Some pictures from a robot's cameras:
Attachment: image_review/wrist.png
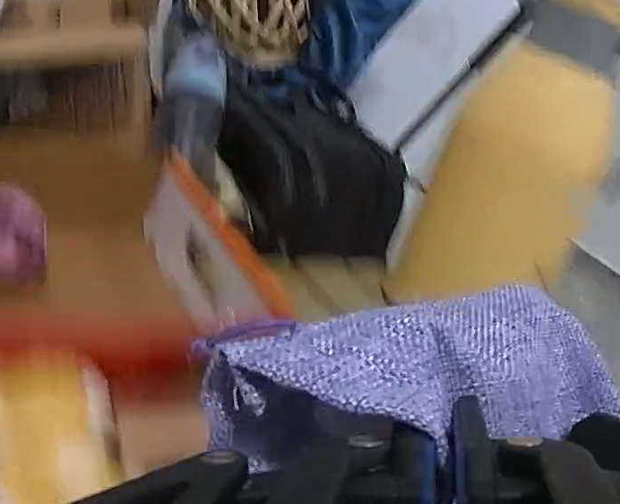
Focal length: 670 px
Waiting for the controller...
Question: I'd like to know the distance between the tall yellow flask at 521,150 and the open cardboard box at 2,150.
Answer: ~38.6 centimetres

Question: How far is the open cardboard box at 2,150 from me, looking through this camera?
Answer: ~44.8 centimetres

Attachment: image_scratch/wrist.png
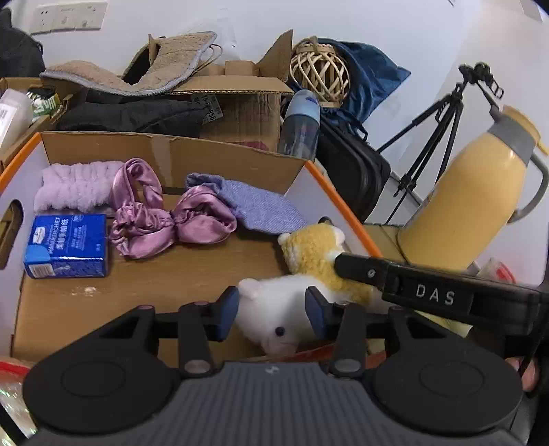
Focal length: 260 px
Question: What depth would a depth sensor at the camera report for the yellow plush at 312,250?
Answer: ~21.5 centimetres

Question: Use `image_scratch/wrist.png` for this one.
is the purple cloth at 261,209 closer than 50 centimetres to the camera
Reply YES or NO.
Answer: YES

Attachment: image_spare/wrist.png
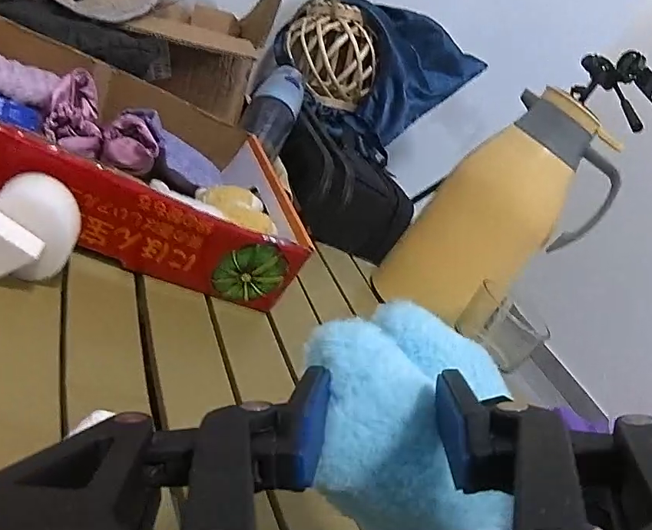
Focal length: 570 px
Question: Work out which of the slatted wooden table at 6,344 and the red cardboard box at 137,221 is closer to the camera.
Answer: the slatted wooden table

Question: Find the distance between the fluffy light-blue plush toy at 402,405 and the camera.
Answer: ~14.8 centimetres

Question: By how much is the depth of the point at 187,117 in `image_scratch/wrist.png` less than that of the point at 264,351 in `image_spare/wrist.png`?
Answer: 17.3 centimetres

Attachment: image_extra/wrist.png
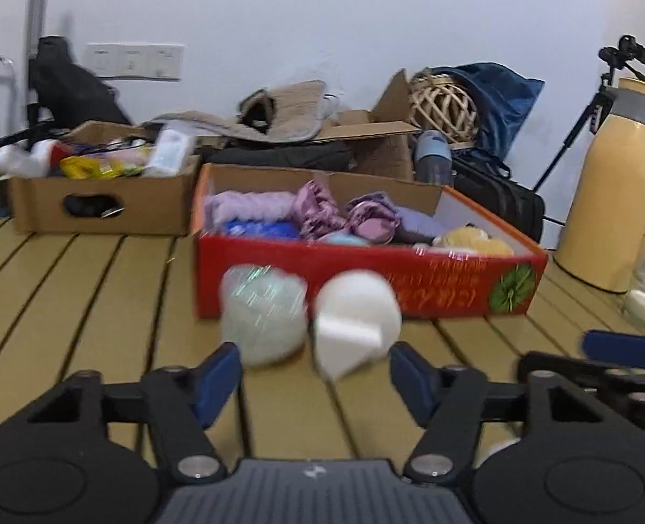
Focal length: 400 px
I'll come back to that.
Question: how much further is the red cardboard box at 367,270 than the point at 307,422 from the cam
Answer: ~7.8 centimetres

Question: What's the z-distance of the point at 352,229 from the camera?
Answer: ~43.1 centimetres

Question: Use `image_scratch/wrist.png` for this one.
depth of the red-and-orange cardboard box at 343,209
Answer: ~25.8 centimetres

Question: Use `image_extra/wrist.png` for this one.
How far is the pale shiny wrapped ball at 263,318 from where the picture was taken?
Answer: ~23.5 centimetres

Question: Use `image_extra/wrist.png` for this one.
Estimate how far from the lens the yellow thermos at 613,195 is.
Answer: ~43.6 centimetres

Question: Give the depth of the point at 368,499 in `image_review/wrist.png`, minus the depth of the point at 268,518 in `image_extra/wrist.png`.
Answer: 4.7 centimetres

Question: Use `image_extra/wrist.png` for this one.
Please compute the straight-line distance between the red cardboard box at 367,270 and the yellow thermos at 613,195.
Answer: ~40.3 centimetres

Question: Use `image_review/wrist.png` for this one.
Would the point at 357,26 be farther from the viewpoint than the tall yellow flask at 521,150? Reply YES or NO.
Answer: YES

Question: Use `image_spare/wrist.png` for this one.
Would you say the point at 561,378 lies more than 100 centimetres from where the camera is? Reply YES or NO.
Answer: YES

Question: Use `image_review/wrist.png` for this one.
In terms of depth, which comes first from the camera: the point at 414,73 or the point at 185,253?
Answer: the point at 185,253

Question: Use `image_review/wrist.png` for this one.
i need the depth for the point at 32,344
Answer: ~28.1 centimetres

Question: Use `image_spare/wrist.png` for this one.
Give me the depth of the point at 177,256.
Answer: ~41.0 centimetres

